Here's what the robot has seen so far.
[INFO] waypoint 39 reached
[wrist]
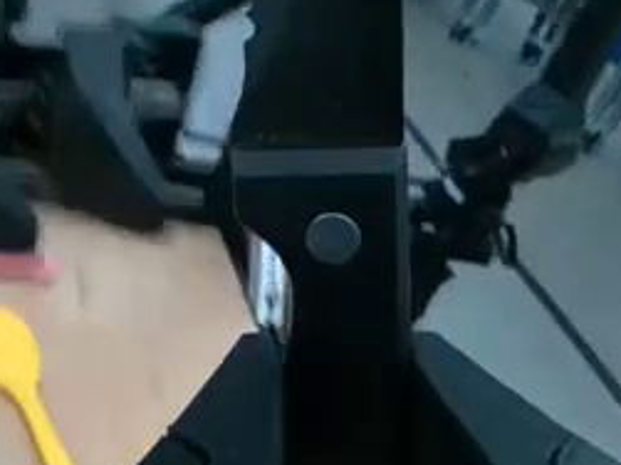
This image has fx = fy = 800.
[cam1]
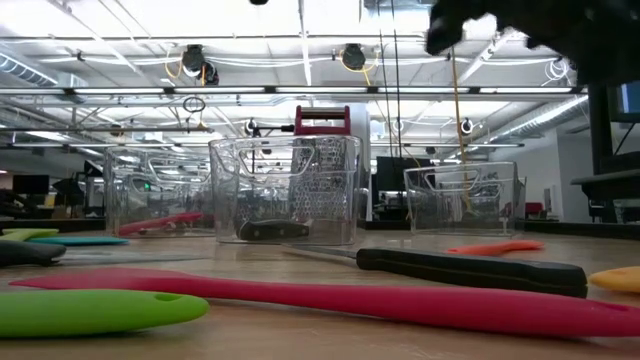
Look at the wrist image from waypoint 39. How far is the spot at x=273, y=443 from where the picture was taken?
7.4 centimeters
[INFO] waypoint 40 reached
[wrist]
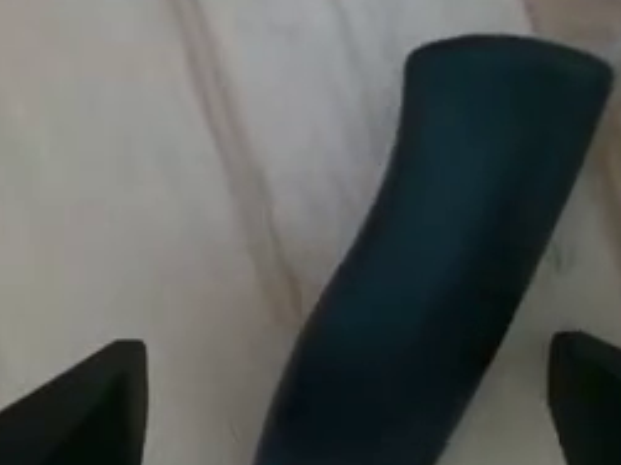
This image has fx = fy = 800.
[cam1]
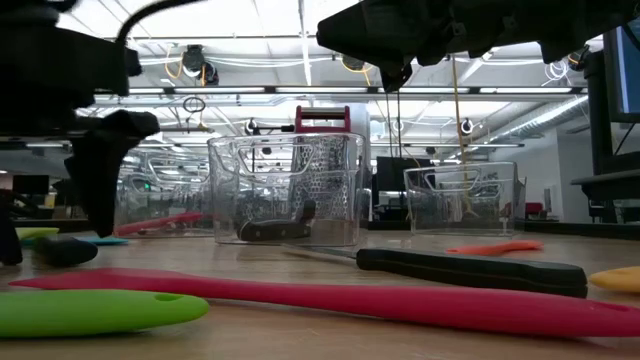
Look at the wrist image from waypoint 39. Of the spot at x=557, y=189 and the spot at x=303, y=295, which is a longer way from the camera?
the spot at x=557, y=189
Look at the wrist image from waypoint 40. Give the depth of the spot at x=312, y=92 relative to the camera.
9.6 centimeters
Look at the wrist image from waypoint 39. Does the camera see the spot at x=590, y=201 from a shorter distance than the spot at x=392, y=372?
no
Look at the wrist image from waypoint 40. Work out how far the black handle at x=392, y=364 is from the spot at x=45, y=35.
6.3 centimeters
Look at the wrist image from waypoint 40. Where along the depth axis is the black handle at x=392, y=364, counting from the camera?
9.1 centimeters
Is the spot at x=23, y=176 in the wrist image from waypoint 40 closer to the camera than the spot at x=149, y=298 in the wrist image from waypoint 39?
yes
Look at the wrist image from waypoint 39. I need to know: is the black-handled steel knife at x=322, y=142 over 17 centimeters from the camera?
no
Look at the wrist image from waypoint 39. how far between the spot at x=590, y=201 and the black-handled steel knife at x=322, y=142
350.9 centimeters
